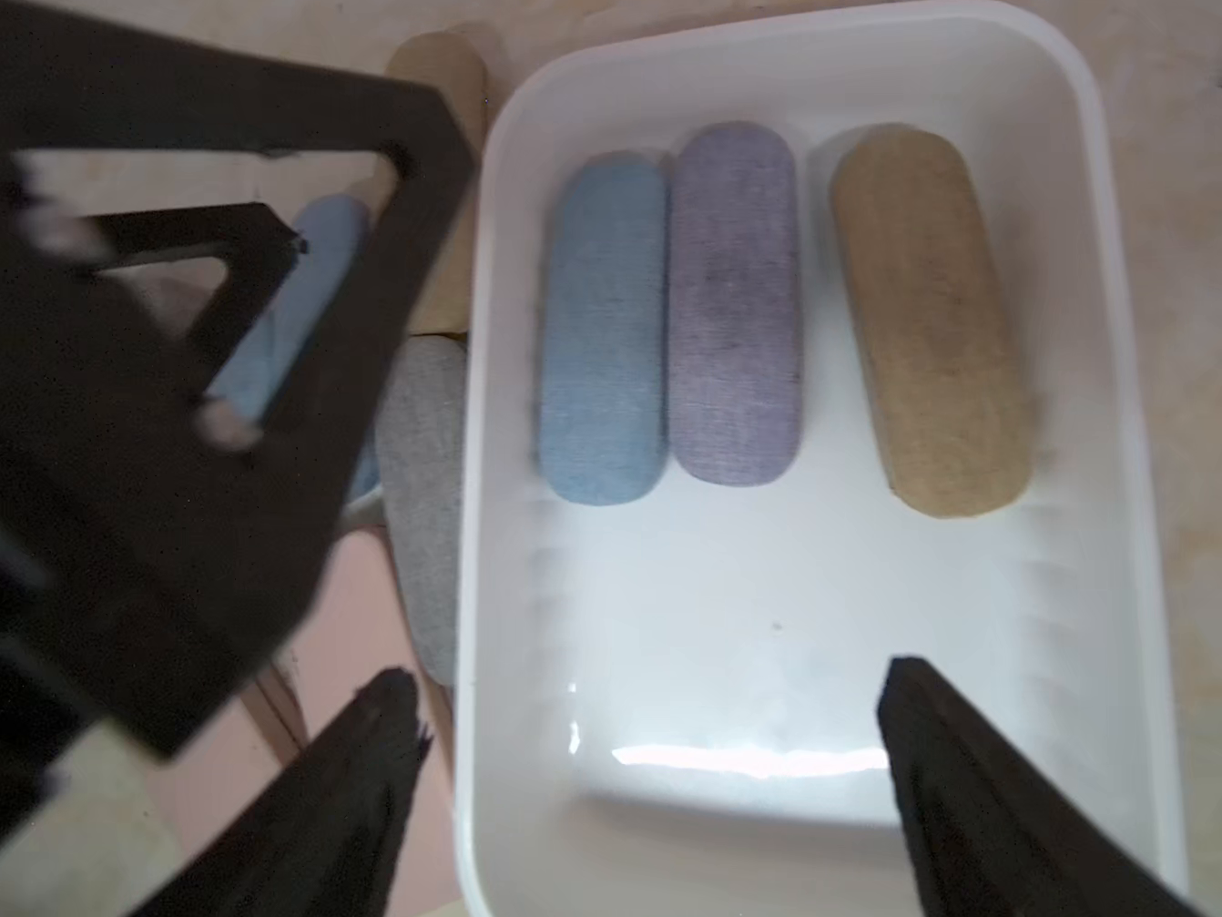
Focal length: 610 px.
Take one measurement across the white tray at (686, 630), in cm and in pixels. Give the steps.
Physical span: about 25.5 cm
Edge pixels: (466, 500), (1144, 441)
Apparent span = sqrt((1144 - 466)^2 + (500 - 441)^2) = 681 px
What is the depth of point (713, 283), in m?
0.284
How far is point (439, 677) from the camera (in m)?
0.290
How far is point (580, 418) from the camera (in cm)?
28.5
